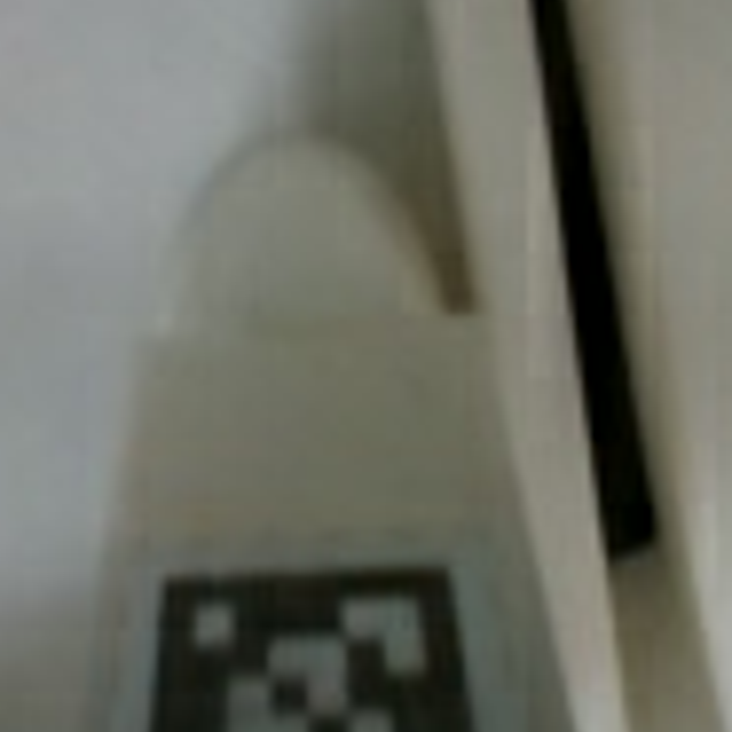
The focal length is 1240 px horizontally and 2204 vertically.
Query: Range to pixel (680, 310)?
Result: 110 millimeters.
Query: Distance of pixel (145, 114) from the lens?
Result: 129 millimeters.
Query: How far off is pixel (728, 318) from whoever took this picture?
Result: 111 millimeters.
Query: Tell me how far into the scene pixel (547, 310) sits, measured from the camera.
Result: 110 millimeters.
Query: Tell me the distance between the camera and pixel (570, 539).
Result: 111 millimeters.
